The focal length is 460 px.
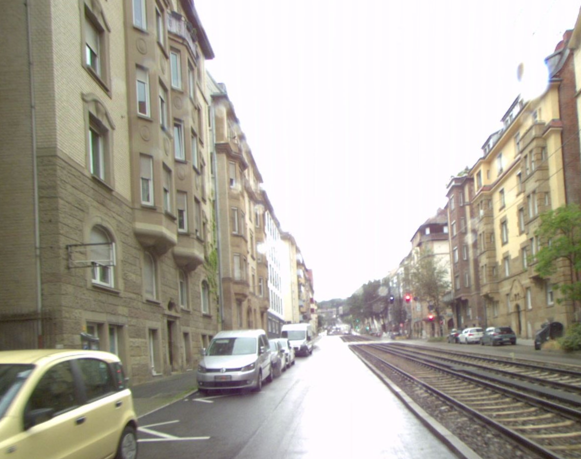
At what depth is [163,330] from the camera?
18.2 m

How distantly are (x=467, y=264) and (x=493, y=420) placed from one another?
4806cm

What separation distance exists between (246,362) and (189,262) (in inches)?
373

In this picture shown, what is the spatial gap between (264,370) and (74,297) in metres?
5.51

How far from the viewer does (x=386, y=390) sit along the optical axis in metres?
11.9

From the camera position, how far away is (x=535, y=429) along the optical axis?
21.9 feet

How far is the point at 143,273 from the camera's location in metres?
17.2

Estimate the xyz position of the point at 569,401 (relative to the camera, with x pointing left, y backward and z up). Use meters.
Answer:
(-5.50, -7.95, -3.29)

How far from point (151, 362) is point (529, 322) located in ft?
103

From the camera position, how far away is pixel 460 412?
7822 millimetres

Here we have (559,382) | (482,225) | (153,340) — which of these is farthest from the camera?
(482,225)

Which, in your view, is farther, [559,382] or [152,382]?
[152,382]

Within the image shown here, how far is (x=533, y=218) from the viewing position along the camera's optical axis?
3358 centimetres

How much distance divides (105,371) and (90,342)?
738 cm

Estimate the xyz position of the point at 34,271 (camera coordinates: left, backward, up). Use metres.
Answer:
(6.34, -12.15, -1.16)

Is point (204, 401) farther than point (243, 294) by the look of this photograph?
No

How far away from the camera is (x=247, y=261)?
35.0 metres

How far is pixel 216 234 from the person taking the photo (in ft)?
92.4

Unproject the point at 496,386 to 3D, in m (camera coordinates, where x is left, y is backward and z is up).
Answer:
(-5.65, -11.38, -4.22)

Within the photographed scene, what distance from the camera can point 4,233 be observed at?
41.2ft

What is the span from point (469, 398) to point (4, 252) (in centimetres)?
1211

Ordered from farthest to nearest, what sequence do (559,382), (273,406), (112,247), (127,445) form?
(112,247)
(559,382)
(273,406)
(127,445)

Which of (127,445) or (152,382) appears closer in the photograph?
(127,445)
